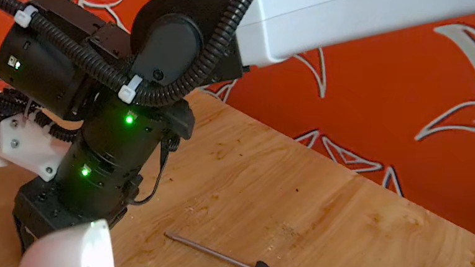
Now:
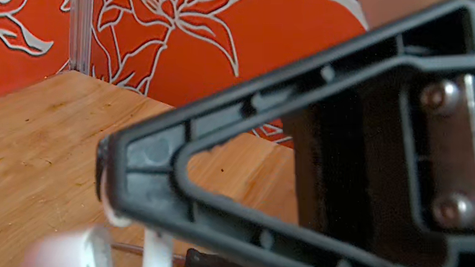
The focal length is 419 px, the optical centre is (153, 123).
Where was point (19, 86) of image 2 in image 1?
hidden
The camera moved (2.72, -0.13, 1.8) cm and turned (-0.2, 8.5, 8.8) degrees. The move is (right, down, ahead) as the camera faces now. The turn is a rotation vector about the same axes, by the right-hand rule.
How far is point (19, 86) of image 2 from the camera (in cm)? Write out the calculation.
Same point in image 1: hidden, so can't triangulate
Depth by eye ≈ 82.5 cm
